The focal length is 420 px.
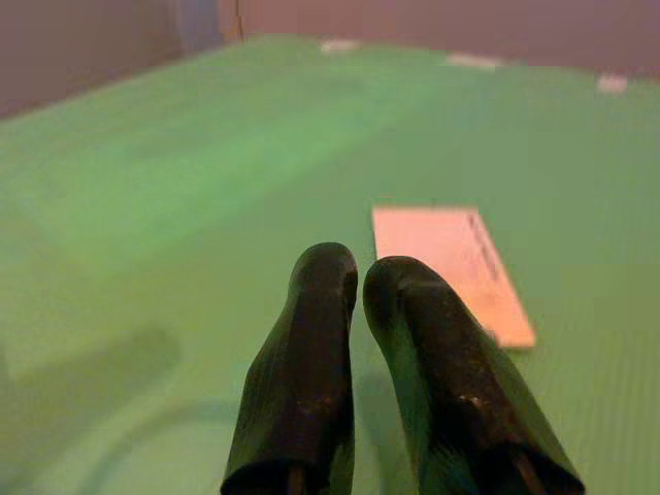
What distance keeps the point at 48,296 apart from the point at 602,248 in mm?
254

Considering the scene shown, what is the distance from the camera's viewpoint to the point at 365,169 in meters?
0.254

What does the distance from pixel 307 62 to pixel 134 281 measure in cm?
31.8

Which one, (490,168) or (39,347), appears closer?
(39,347)

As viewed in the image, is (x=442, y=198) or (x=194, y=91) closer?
(x=442, y=198)

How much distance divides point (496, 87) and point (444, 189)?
7.04 inches

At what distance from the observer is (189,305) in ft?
0.576

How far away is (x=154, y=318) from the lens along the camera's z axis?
0.564ft

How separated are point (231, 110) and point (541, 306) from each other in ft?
0.876

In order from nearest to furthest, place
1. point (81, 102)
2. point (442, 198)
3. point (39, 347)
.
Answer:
point (39, 347) → point (442, 198) → point (81, 102)

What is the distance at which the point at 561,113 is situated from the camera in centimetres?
30.9

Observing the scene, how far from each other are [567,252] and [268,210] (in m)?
0.149

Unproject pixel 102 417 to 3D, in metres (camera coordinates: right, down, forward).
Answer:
(-0.077, 0.059, 0.141)

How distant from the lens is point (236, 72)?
0.406 metres

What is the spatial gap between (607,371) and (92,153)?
317 millimetres

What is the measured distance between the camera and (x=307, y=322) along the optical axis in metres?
0.068

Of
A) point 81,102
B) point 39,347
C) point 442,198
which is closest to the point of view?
point 39,347

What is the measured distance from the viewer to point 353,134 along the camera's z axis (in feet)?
0.956

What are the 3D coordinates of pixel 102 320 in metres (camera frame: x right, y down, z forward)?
(-0.094, 0.032, 0.173)

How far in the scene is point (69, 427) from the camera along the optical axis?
0.139 metres

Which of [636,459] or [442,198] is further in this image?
[442,198]

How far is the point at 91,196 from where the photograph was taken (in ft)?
0.805

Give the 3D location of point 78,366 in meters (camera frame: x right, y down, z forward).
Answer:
(-0.094, 0.047, 0.156)
